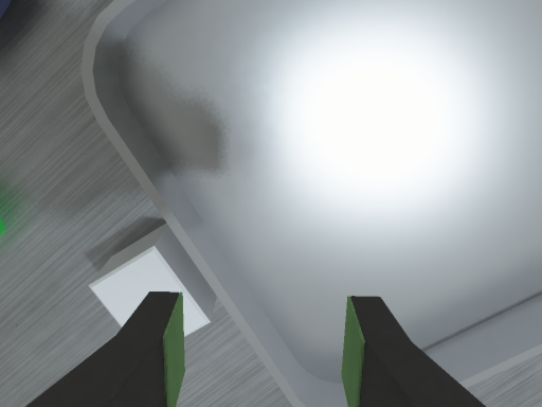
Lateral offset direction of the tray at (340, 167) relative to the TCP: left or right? right
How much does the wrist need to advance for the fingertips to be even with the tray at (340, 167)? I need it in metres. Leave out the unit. 0.142
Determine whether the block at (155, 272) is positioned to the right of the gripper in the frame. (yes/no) no
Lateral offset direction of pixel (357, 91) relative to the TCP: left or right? right
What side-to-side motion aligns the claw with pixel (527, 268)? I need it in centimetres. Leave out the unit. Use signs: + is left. -13.7
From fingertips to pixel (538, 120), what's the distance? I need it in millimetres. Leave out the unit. 195
